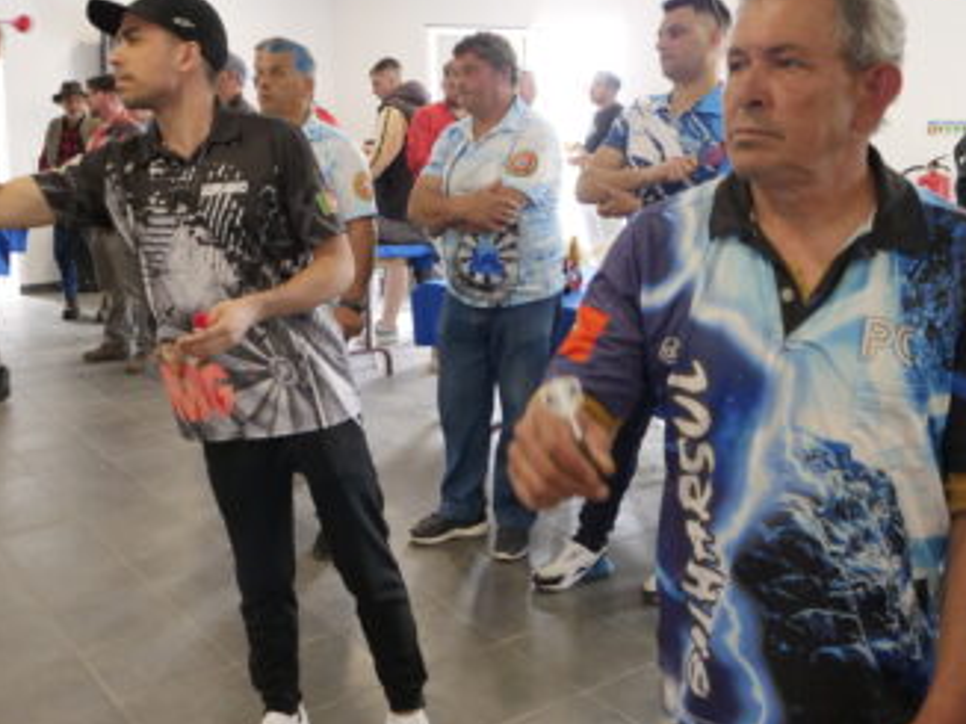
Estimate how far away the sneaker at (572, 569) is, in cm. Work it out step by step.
Edge pixels: (531, 579), (607, 552)
True size across the line of sight ≈ 25.4 cm
Size in the image = sqrt((607 - 531)^2 + (579 - 552)^2) = 81 px
Focal length ≈ 1050 px
Distance from the camera = focal length * true size / size in the image = 1050 * 25.4 / 81 = 329.3 cm
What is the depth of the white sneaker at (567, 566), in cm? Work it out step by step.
Edge pixels: (531, 578), (607, 552)
True size across the line of sight ≈ 25.3 cm
Size in the image = sqrt((607 - 531)^2 + (578 - 552)^2) = 80 px
Distance from the camera = focal length * true size / size in the image = 1050 * 25.3 / 80 = 332.1 cm
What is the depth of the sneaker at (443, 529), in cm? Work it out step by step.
Edge pixels: (409, 535), (487, 521)
True size across the line of sight ≈ 28.0 cm
Size in the image = sqrt((487 - 409)^2 + (535 - 521)^2) = 79 px
Distance from the camera = focal length * true size / size in the image = 1050 * 28.0 / 79 = 372.2 cm
